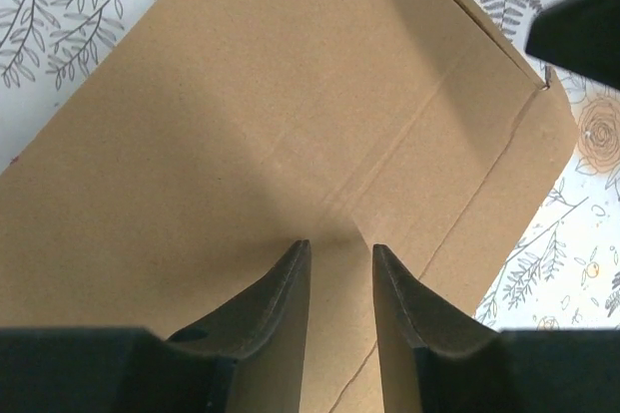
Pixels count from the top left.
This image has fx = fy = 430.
- Estimate the distance from the camera to the paper box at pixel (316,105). (in centimeters) Answer in JSON.
- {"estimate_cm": 15.2}
- How far must I translate sideways so my jaws align with the paper box (centimeters)? Answer in JSON. Use signs: + is right.
- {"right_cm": -0.9}
